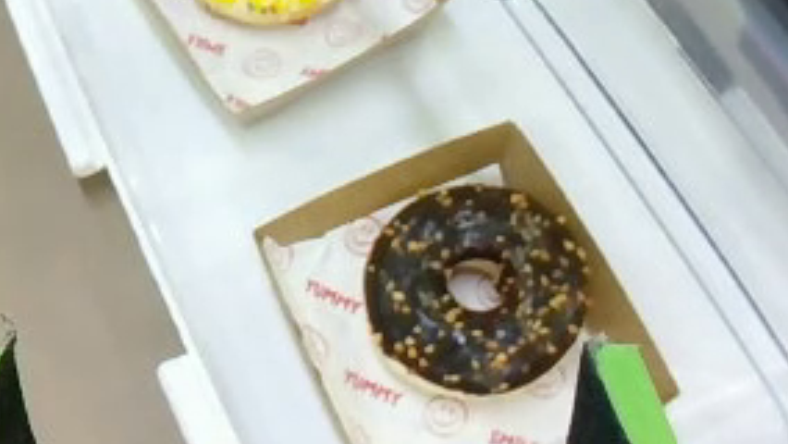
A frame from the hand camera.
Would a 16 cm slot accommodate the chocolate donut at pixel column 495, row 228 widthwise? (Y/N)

Y

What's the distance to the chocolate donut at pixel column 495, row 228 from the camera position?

16.2 in

